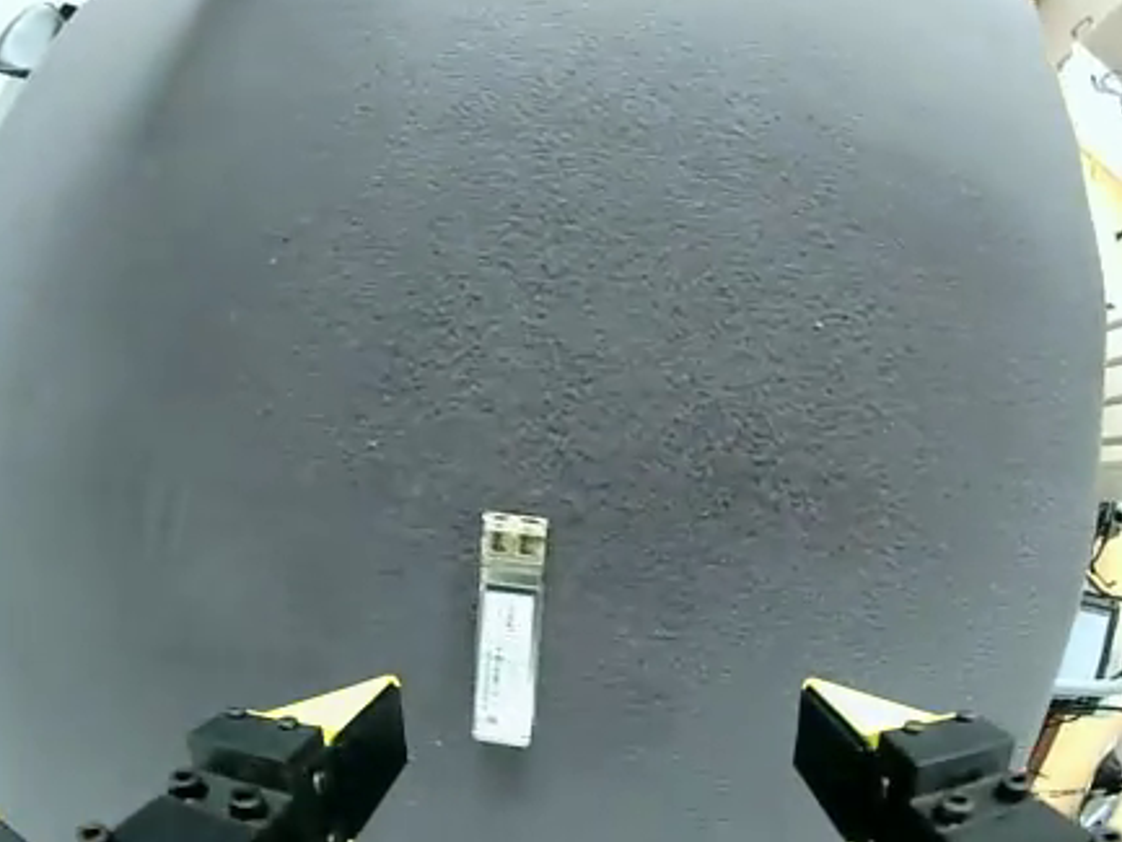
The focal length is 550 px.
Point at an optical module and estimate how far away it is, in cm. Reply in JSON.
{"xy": [509, 664], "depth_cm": 12.0}
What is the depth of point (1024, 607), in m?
0.13
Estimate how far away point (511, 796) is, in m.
0.12
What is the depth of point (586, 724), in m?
0.12
